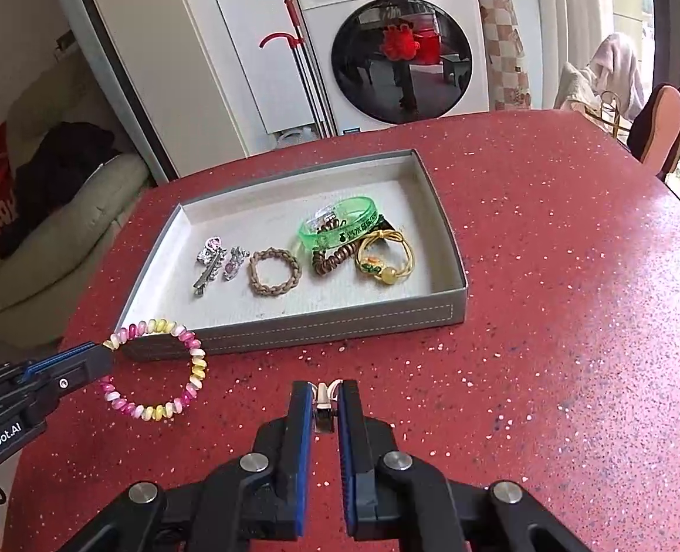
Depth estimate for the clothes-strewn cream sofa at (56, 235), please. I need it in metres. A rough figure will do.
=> That's 0.83 metres.
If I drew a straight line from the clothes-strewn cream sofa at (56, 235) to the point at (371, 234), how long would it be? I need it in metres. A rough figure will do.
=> About 1.02 metres apart.
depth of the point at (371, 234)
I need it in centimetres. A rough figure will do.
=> It's 31 centimetres away.
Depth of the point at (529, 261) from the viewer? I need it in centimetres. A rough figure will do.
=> Depth: 28 centimetres.
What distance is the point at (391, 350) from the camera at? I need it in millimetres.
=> I'd say 248 millimetres.
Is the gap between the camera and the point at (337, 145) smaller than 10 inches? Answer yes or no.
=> no
